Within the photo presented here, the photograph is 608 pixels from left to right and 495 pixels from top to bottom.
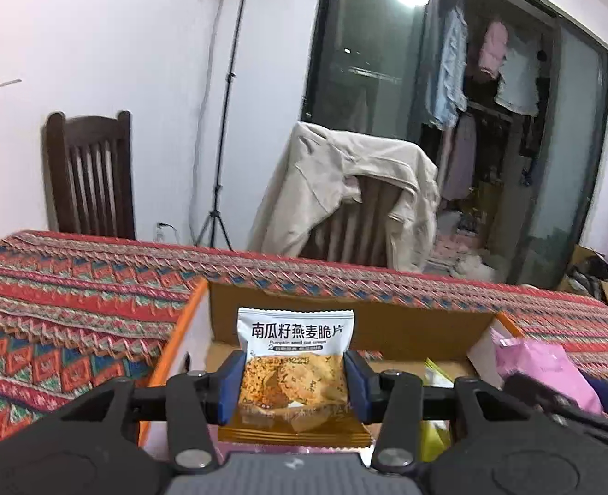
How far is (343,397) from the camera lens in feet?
0.42

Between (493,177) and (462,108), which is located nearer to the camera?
(462,108)

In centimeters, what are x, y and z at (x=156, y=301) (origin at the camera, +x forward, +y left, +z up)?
(38.8, 18.0, -6.4)

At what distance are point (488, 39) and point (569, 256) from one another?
1787 mm

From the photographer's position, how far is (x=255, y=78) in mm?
1565

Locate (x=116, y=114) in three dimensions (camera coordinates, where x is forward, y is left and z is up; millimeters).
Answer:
(867, 554, 409)

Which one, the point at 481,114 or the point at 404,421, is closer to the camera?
the point at 404,421

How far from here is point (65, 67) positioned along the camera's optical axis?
560 mm

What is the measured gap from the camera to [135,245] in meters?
0.53

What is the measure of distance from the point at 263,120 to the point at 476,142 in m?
2.56

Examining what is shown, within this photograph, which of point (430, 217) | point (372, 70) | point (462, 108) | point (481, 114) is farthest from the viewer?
point (481, 114)

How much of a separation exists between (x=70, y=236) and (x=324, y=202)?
74.6cm

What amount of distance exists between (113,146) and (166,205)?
55.6 centimetres

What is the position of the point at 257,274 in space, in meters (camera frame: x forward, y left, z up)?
(0.506, 0.068, -0.039)

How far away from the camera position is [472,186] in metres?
3.48

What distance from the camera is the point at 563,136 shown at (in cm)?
186.8

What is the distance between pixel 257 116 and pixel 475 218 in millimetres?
3001

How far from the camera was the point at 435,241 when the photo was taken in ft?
11.11

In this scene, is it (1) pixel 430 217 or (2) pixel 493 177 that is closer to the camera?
(1) pixel 430 217

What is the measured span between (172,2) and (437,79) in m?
1.92

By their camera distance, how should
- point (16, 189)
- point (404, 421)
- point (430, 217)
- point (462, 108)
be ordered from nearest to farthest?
point (404, 421)
point (16, 189)
point (430, 217)
point (462, 108)

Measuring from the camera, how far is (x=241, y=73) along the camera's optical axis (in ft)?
5.01

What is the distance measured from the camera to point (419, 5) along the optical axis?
1603mm
